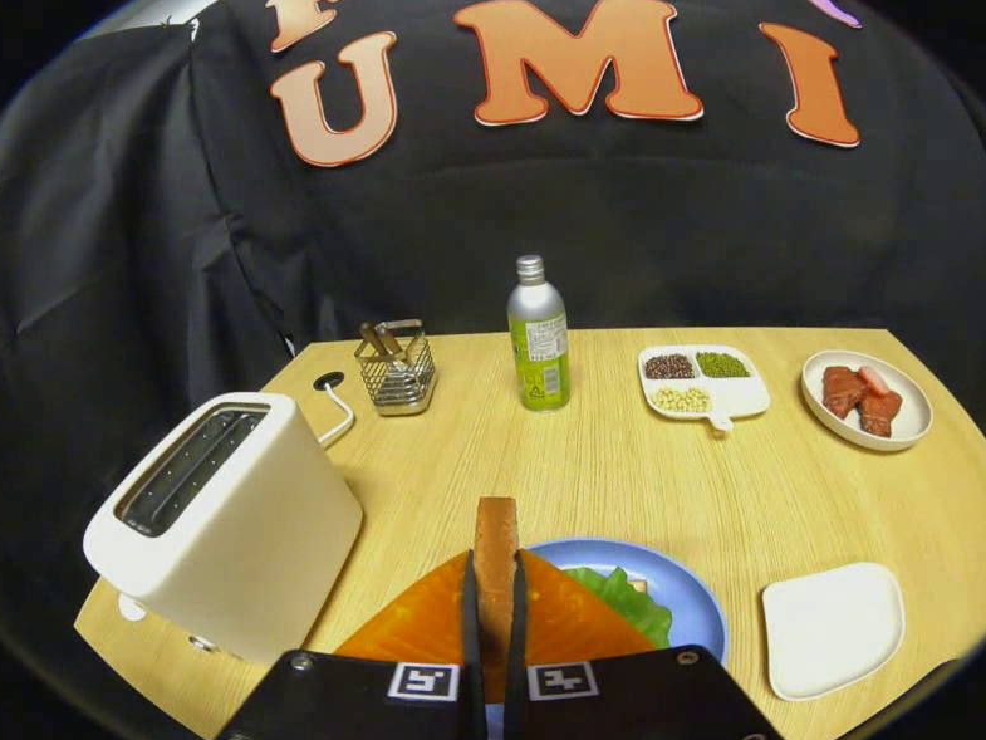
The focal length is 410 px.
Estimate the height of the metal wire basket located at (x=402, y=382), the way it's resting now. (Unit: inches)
3.8

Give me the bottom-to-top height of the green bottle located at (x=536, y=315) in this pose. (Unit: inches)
7.9

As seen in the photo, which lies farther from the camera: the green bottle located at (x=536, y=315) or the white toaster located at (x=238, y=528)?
green bottle

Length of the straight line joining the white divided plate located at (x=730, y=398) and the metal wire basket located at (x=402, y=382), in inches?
16.4

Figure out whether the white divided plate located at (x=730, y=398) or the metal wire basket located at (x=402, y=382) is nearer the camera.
white divided plate

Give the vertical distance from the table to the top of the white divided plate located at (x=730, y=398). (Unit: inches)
0.7

